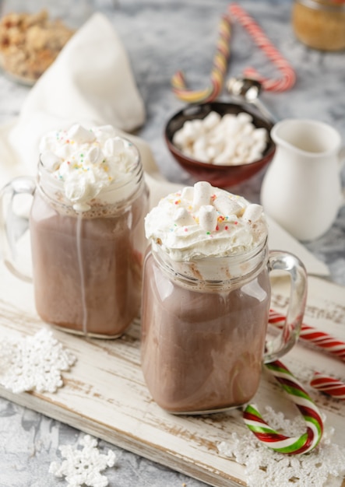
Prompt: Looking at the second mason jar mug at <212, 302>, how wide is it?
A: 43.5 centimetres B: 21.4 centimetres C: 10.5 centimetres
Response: C: 10.5 centimetres

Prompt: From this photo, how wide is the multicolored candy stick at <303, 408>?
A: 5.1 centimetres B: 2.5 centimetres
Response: A: 5.1 centimetres

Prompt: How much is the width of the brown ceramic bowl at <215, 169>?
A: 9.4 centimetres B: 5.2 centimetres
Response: A: 9.4 centimetres

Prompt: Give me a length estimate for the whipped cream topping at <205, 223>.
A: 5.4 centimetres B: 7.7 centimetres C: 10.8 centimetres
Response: B: 7.7 centimetres

